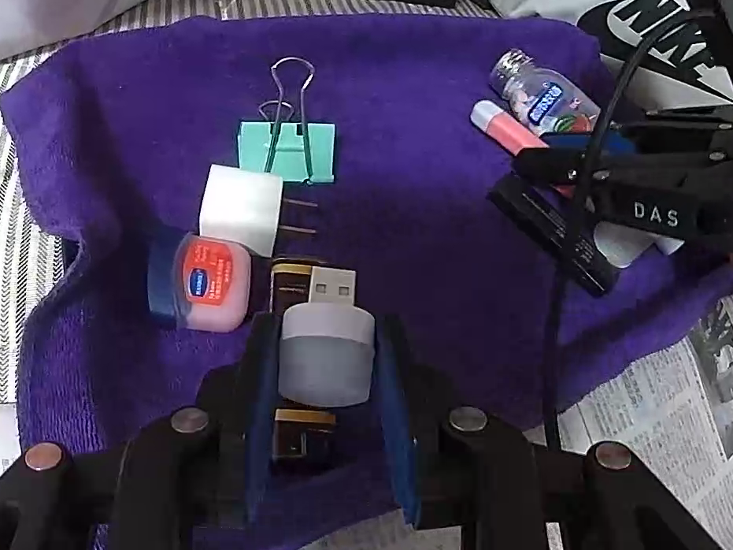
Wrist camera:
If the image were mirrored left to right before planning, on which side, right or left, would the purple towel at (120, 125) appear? right
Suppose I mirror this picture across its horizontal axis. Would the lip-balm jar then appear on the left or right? left
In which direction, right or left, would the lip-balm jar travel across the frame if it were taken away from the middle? left
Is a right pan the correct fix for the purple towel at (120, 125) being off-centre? no
